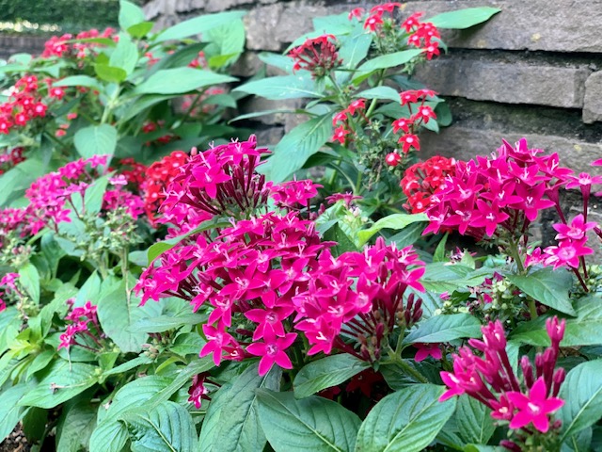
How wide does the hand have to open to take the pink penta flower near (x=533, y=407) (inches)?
Roughly 0.7 inches.

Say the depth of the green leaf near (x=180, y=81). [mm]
Close to 823 millimetres.

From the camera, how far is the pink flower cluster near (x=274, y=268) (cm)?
Estimated at 42.5 centimetres.

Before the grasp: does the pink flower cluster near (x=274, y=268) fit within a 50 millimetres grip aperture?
Nope

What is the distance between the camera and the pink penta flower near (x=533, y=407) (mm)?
The depth is 332 millimetres.

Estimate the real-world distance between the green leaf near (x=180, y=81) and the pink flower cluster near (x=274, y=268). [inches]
roughly 17.0 inches

